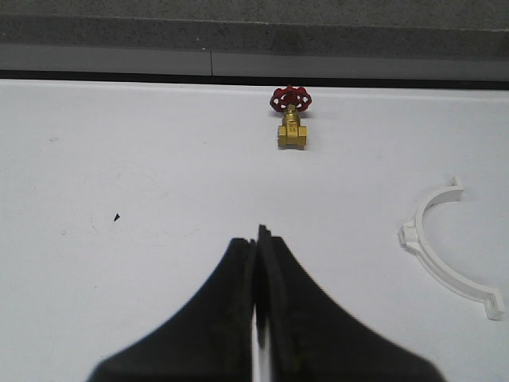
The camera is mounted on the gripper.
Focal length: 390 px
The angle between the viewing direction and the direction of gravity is 38 degrees.
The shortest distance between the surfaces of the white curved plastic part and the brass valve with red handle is 0.142 meters.
